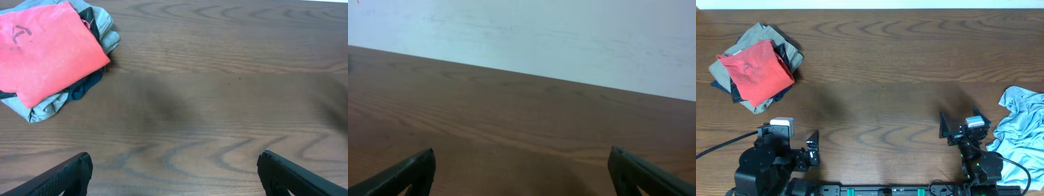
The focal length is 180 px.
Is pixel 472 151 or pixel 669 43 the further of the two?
pixel 669 43

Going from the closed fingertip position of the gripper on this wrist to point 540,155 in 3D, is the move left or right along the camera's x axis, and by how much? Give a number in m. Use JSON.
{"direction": "right", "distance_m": 0.037}

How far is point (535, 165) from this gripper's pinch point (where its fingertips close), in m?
0.218

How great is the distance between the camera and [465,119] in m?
0.376

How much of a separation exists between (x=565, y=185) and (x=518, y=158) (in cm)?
8.7

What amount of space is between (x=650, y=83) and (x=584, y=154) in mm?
400

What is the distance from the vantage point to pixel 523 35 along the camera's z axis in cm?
54.7

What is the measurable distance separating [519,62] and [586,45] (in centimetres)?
21.4

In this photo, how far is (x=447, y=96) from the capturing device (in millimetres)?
446

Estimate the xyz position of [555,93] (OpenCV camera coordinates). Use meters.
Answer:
(0.101, -0.011, 0.511)

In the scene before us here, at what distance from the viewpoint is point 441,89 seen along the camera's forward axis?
1.554ft

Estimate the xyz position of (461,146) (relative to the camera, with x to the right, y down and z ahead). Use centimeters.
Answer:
(-10.5, 8.8, 31.4)

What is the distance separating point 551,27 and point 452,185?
1.540 feet

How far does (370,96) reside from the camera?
414 millimetres

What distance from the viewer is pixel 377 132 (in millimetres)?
321

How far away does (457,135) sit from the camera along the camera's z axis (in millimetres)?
336

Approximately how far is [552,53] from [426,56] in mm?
454

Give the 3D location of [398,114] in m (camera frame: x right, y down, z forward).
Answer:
(-0.258, 0.037, 0.369)

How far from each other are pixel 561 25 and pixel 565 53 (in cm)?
8.5

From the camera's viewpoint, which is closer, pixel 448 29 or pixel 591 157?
pixel 591 157

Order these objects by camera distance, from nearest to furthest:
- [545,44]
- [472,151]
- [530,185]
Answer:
[530,185] → [472,151] → [545,44]

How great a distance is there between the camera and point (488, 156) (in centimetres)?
30.3

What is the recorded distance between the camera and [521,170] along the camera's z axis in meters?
0.285

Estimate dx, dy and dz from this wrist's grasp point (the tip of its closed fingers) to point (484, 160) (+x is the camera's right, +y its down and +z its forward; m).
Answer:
(-0.060, 0.071, 0.201)

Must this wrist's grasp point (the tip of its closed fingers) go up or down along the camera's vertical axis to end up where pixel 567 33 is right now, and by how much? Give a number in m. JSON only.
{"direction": "up", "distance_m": 0.223}

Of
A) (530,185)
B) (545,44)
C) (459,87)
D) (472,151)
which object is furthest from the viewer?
(545,44)

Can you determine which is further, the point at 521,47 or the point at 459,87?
the point at 521,47
